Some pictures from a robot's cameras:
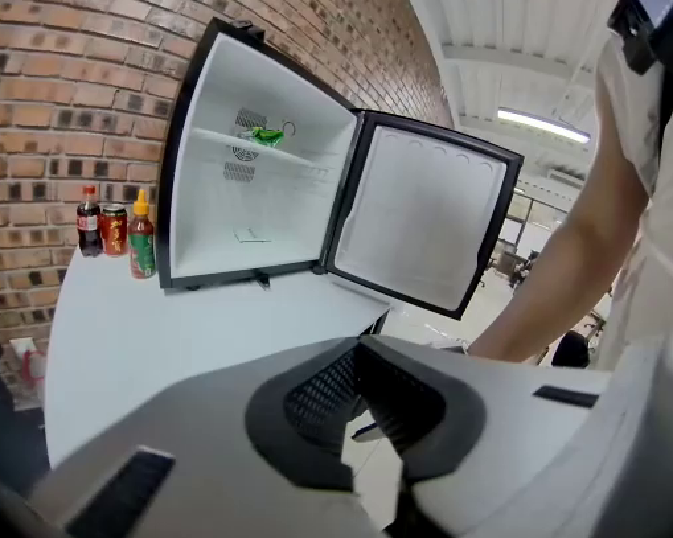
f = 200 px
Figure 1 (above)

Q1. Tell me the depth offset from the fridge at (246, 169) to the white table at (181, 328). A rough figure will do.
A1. Roughly -0.22m.

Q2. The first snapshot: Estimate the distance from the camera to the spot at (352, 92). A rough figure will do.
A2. Roughly 0.74m.

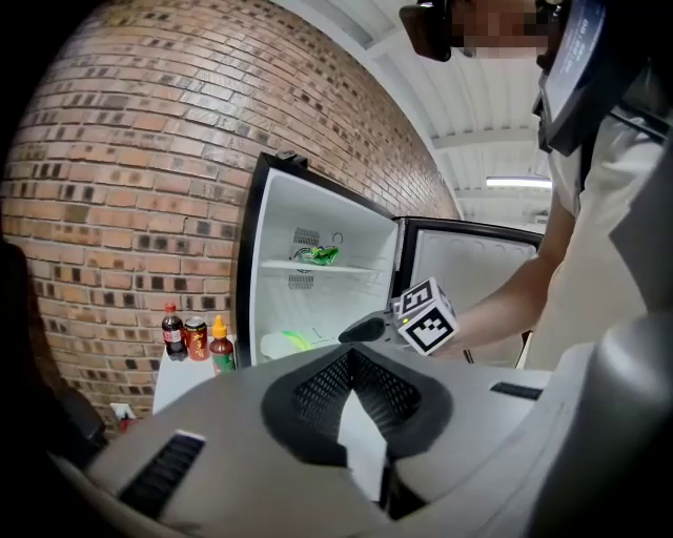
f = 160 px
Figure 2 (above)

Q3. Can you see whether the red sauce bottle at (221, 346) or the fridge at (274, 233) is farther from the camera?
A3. The fridge.

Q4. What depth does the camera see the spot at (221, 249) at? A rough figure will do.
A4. Roughly 0.44m.

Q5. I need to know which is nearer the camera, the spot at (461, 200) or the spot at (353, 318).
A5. The spot at (353, 318).

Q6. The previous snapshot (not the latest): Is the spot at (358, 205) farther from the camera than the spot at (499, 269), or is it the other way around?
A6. The spot at (499, 269).

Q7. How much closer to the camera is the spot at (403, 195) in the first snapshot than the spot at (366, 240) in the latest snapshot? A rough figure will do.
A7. 0.09m.

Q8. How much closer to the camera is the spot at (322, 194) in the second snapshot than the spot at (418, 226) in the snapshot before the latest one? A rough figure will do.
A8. 0.16m.

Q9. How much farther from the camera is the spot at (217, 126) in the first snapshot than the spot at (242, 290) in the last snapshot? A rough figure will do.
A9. 0.16m.

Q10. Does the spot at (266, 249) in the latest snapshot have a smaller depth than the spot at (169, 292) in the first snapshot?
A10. No.

